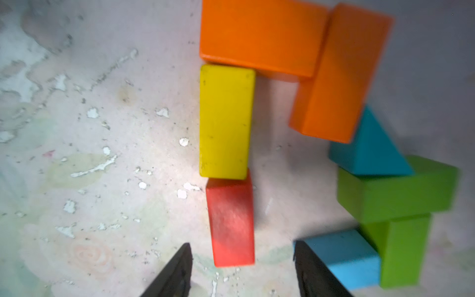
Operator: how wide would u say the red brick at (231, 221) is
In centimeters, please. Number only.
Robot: 3
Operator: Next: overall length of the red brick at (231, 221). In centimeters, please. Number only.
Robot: 6
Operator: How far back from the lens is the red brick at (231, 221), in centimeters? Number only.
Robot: 11
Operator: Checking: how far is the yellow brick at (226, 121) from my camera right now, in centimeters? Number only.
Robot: 9
